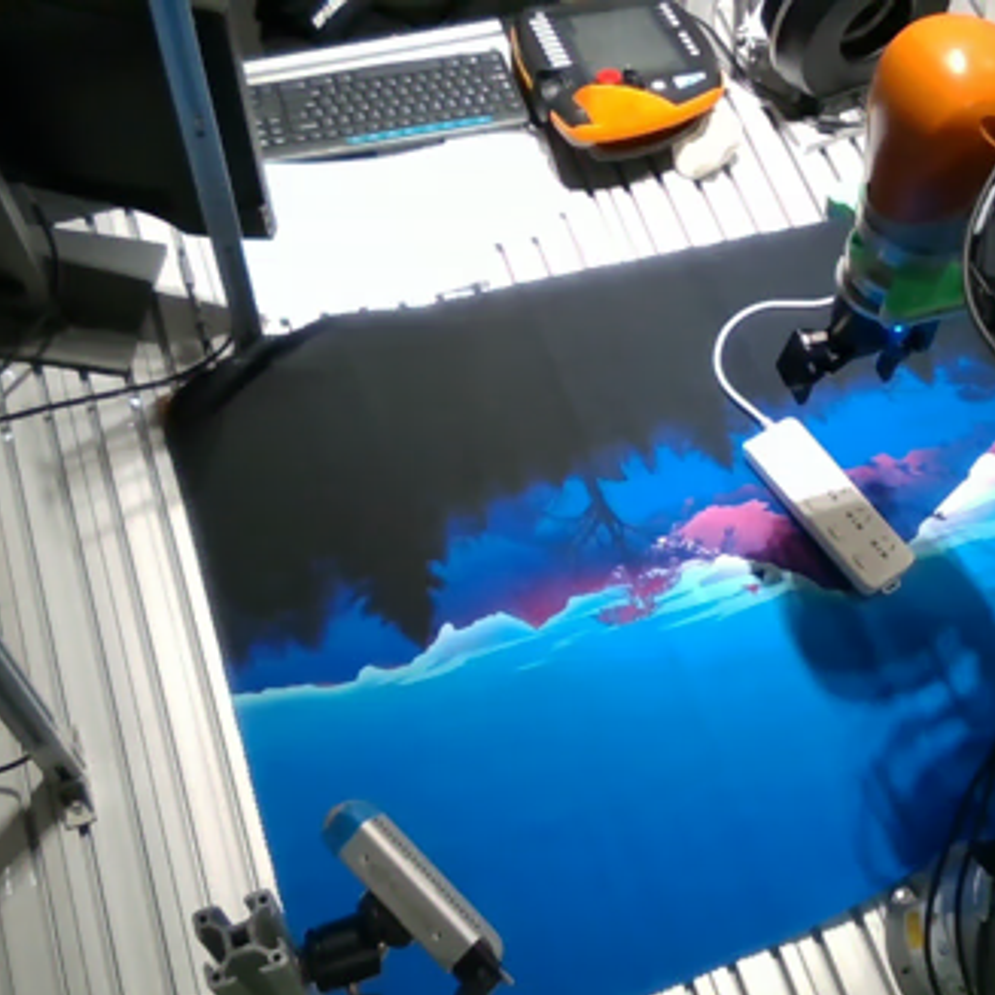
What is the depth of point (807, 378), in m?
1.28
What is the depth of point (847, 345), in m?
1.25
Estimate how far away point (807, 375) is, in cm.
128.3
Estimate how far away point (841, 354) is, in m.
1.26
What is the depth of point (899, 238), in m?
1.08
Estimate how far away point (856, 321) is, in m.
1.21
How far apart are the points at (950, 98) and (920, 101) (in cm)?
2.3
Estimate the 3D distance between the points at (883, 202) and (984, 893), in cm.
52.5
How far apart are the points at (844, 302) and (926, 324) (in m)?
0.11
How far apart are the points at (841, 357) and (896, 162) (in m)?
0.27
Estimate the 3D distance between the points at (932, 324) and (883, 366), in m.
0.09
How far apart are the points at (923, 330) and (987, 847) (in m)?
0.50
